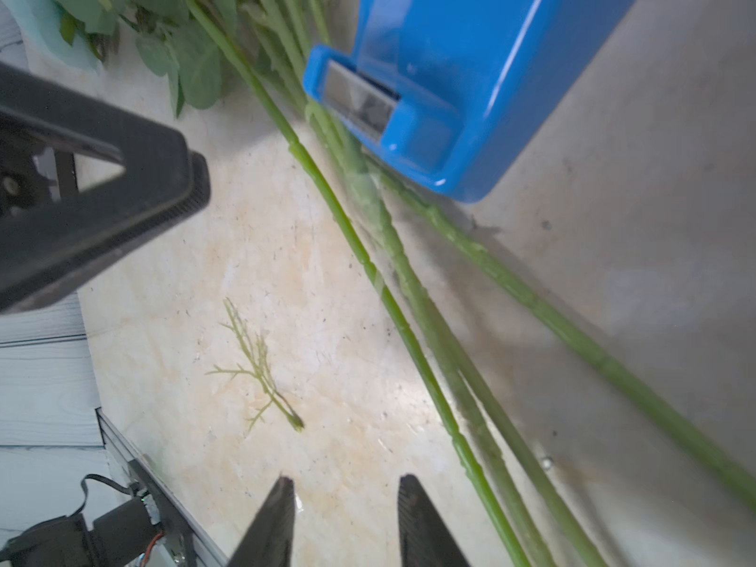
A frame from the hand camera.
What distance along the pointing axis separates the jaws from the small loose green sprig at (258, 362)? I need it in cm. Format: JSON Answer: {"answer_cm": 10.2}
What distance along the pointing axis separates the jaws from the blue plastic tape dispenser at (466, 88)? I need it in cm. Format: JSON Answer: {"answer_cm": 1.7}
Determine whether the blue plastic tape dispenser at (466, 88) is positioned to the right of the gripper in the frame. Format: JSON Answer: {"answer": true}
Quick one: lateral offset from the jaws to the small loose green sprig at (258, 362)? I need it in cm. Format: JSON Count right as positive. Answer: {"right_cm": -6.0}
